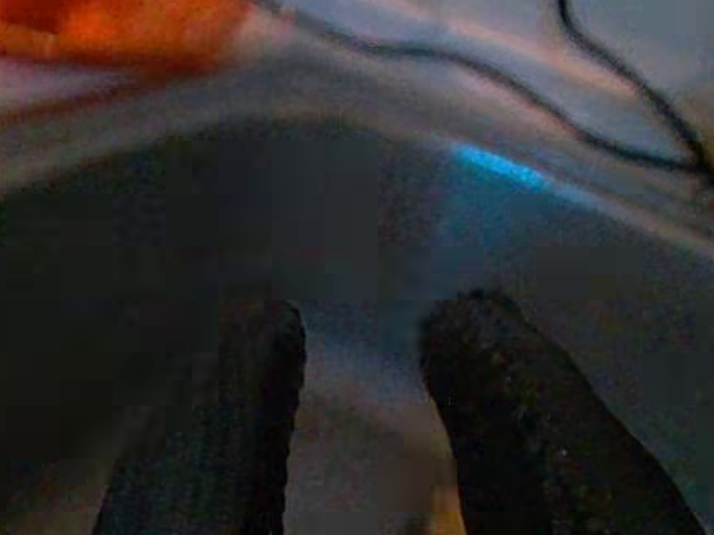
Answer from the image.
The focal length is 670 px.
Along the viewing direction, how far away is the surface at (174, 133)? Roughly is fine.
Around 26 cm.
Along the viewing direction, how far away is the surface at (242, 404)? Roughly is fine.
Around 7 cm.
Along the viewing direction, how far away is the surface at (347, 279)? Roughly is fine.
Around 37 cm.
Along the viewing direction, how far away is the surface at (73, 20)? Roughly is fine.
Around 29 cm.
